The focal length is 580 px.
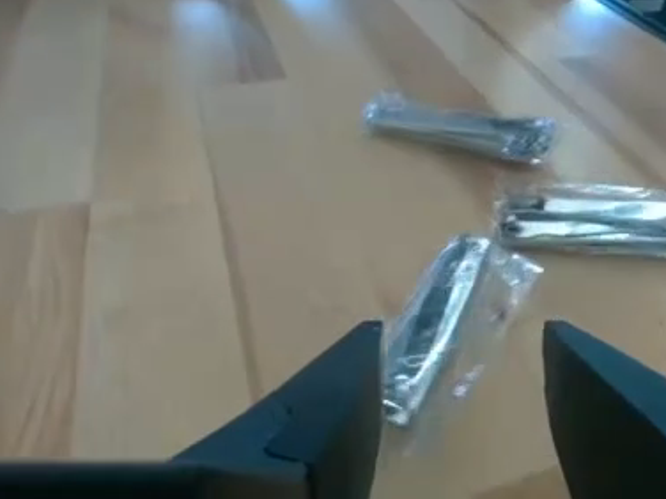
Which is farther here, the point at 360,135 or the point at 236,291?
the point at 360,135

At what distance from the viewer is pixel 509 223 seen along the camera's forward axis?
0.200 meters

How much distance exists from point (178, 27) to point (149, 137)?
12.3cm

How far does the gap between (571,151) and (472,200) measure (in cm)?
6.1

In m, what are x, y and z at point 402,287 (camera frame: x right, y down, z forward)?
(0.023, 0.012, 0.186)

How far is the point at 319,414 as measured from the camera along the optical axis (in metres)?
0.069

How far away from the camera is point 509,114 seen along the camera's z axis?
0.872 ft

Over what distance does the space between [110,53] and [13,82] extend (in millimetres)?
49

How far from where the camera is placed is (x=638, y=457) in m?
0.066

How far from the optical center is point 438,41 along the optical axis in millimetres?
330

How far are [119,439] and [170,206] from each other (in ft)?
0.311

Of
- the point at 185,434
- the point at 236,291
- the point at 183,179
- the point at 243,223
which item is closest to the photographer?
the point at 185,434

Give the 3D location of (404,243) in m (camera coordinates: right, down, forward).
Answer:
(0.026, -0.002, 0.201)

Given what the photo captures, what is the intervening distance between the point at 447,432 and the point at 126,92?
228 mm

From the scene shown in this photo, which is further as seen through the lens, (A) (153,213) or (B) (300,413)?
(A) (153,213)

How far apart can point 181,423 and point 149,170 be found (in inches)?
4.73

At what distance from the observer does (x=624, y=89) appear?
11.09 inches

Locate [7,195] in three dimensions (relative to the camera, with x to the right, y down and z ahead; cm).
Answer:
(-11.9, -2.0, 23.2)

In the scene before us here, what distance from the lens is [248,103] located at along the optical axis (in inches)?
11.00

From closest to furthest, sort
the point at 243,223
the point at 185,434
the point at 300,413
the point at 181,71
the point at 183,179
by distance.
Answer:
the point at 300,413 < the point at 185,434 < the point at 243,223 < the point at 183,179 < the point at 181,71

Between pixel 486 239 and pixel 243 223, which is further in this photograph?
pixel 243 223

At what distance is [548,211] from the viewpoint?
203 millimetres

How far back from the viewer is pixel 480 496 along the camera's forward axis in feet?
0.438
